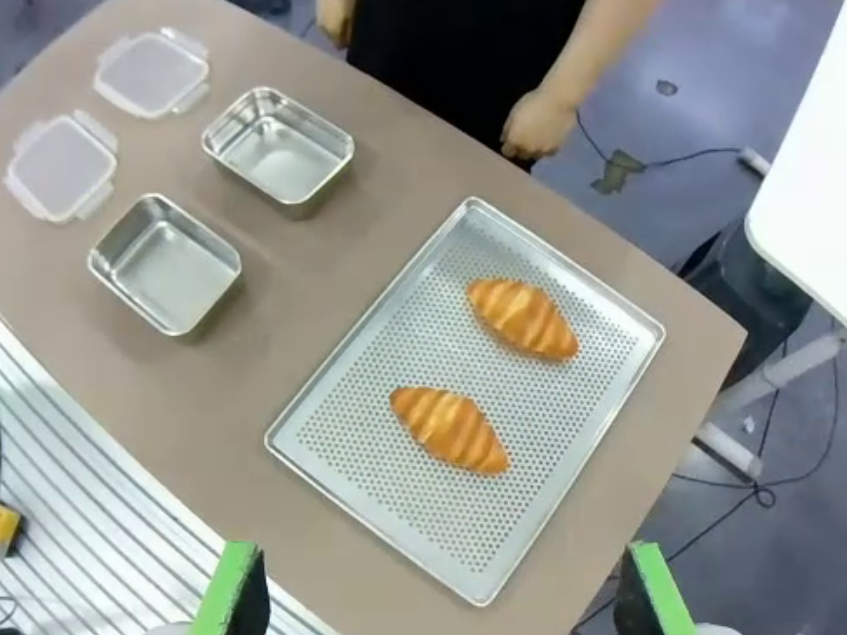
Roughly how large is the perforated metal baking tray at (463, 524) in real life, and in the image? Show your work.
Actual size ~ 40.4 cm
Edge pixels: (371, 528), (566, 259)
Apparent size = sqrt((566 - 371)**2 + (528 - 259)**2) = 332 px
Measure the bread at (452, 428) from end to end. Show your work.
Actual size ~ 12.8 cm
Edge pixels: (412, 388), (496, 472)
Apparent size = sqrt((496 - 412)**2 + (472 - 388)**2) = 119 px
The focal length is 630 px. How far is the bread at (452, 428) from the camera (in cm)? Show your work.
Distance = focal length * actual size / apparent size = 630 * 12.8 / 119 = 67.8 cm
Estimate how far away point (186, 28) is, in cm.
86.3
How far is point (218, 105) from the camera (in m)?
0.818
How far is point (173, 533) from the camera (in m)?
0.778
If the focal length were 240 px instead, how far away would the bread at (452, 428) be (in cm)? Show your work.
Distance = focal length * actual size / apparent size = 240 * 12.8 / 119 = 25.8 cm
